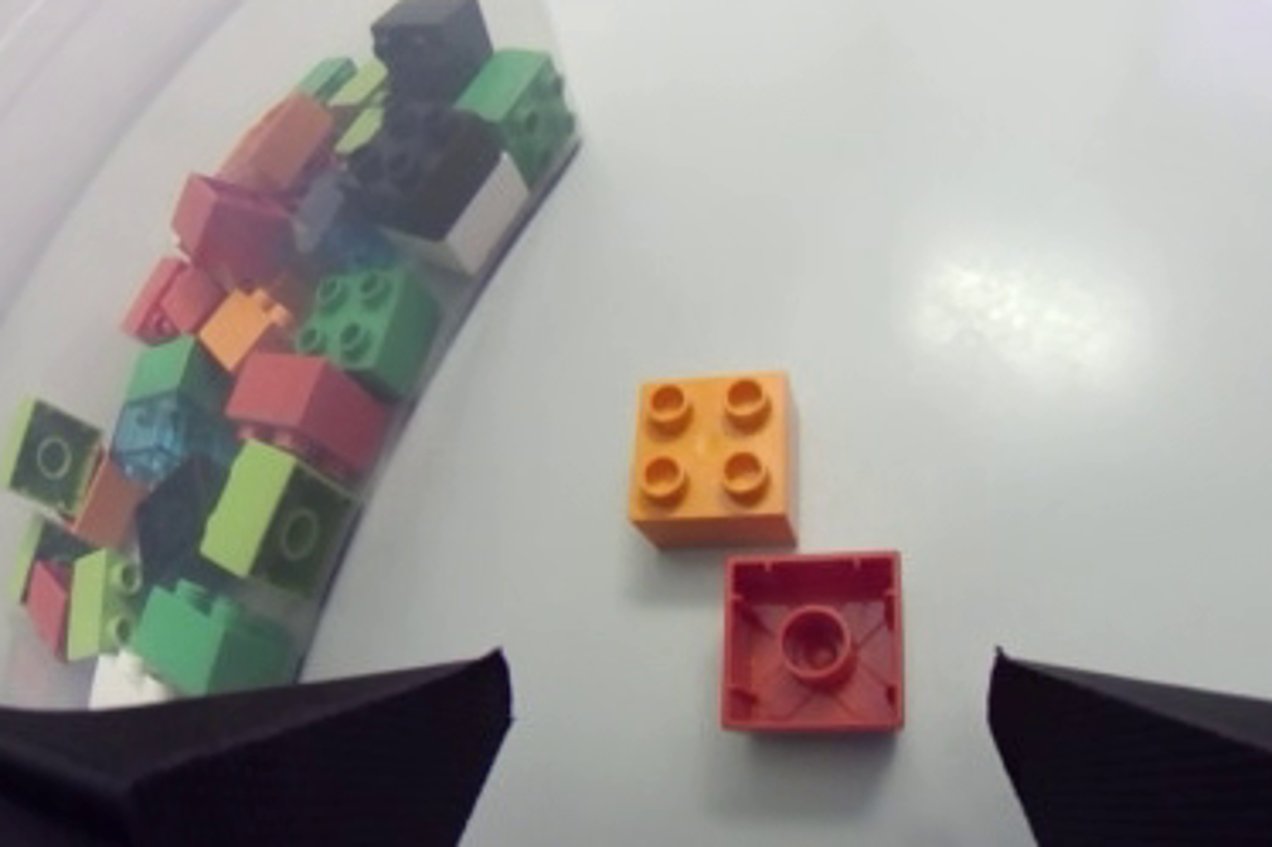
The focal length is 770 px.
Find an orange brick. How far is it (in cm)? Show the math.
Location: (715, 420)
Edge pixels: (635, 463), (791, 457)
Span in the image = sqrt((791 - 635)^2 + (463 - 457)^2) = 156 px
True span ≈ 3.1 cm
Distance from the camera = focal length * true span / span in the image = 770 * 3.1 / 156 = 15.3 cm
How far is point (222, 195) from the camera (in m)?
0.114
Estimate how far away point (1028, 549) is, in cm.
15.2
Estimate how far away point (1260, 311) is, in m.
0.161
